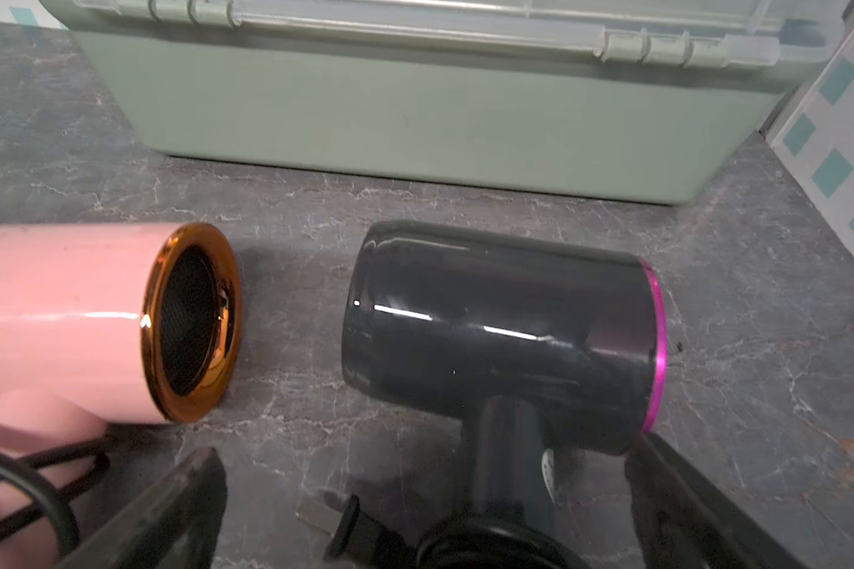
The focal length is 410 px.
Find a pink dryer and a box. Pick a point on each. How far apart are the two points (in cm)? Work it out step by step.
Pink dryer: at (4, 318), depth ≈ 14.1 cm
Box: at (412, 104), depth ≈ 24.2 cm
Gap in the image plane ≈ 17.4 cm
Depth gap = 24.2 − 14.1 = 10.1 cm
Straight-line distance = √(gap in the image plane² + depth gap²) = √(17.4² + 10.1²) = 20.1 cm
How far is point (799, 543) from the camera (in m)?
0.159
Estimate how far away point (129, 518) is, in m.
0.066
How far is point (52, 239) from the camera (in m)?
0.158
